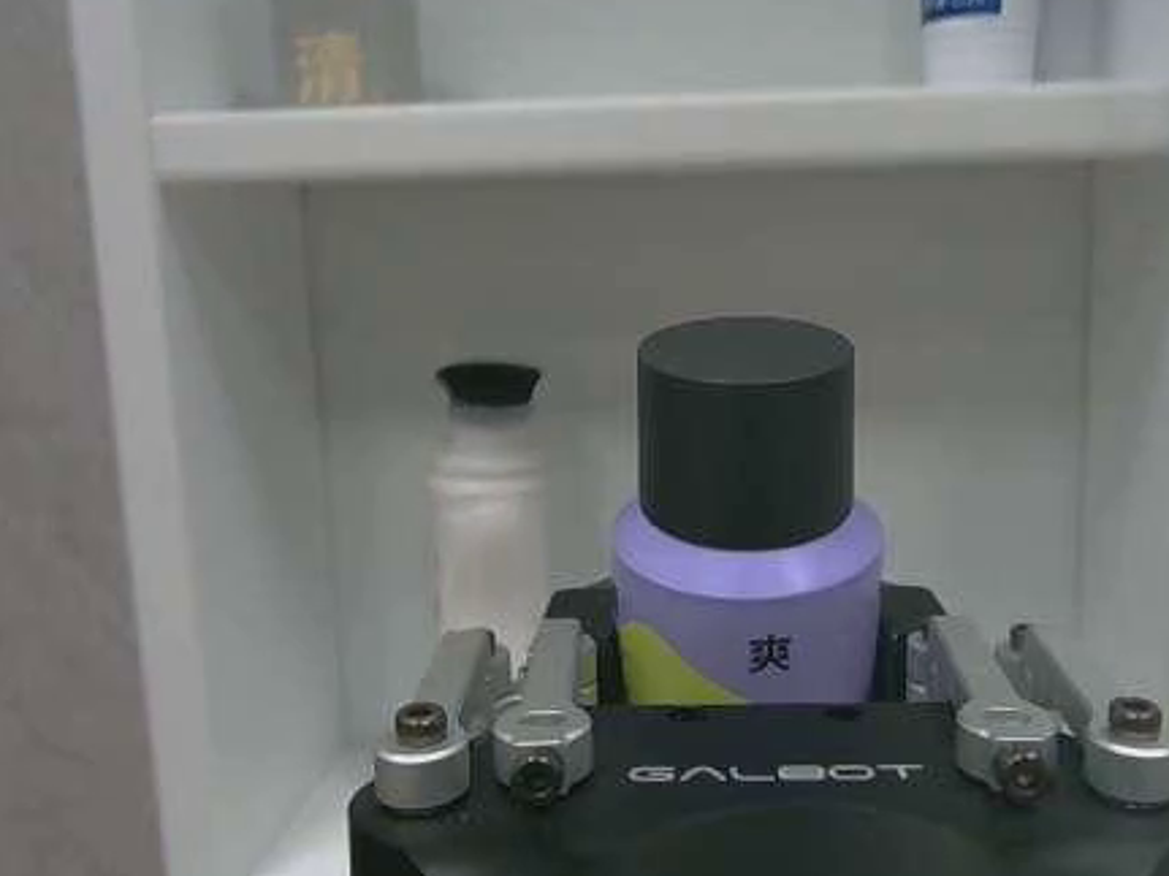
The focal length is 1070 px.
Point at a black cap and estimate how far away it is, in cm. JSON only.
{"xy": [473, 381], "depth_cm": 32.1}
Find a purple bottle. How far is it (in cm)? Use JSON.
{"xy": [749, 554], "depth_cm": 17.4}
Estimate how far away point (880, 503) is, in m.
0.370
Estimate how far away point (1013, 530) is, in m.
0.368
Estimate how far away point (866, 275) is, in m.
0.359
